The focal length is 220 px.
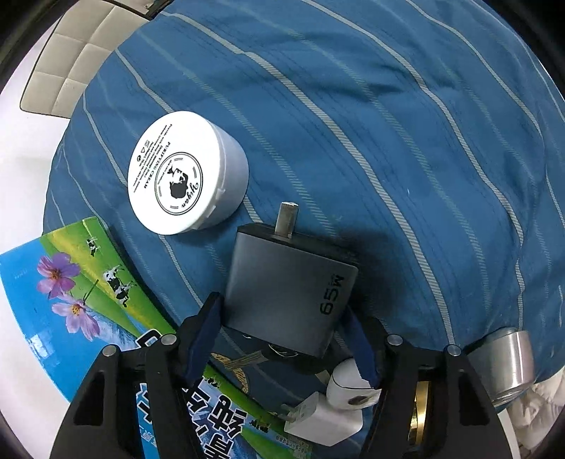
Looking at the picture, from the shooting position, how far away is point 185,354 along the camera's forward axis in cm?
6.2

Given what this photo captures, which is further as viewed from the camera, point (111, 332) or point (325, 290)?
point (111, 332)

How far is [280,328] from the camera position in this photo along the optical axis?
96 millimetres

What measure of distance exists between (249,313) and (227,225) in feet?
0.215

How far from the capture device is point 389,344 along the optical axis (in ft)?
0.220

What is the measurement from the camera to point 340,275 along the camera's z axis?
3.54 inches

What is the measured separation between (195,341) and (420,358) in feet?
0.278

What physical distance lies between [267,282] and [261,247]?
0.052ft

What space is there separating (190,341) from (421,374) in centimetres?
8.7

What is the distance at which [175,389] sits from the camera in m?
0.046

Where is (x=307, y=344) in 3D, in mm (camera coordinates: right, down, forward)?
(12, 51, 95)

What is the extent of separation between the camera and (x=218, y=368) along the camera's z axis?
0.580 ft

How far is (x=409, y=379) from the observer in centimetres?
4.8

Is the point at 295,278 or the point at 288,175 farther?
the point at 288,175

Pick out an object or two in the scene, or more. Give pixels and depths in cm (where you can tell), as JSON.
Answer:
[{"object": "white earbud case", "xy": [348, 385], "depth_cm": 11.5}, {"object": "grey charger", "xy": [289, 290], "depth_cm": 9.4}, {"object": "silver can", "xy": [508, 363]}, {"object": "bedspread", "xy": [388, 123]}]

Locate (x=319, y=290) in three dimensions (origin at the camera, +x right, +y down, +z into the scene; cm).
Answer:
(1.6, 2.3, 9.2)

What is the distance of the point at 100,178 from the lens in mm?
152
